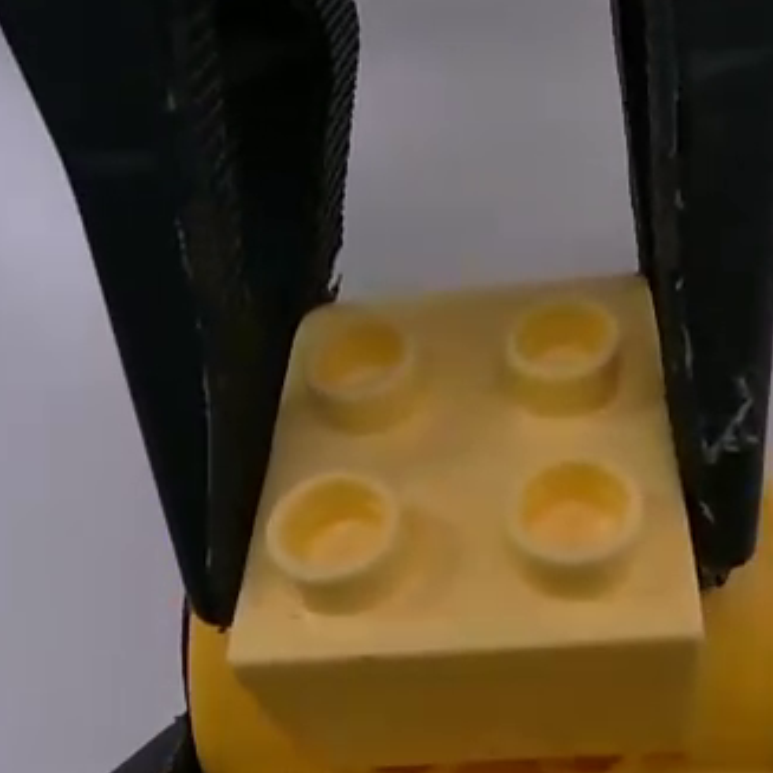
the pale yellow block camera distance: 2.7 inches
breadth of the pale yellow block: 1.2 inches
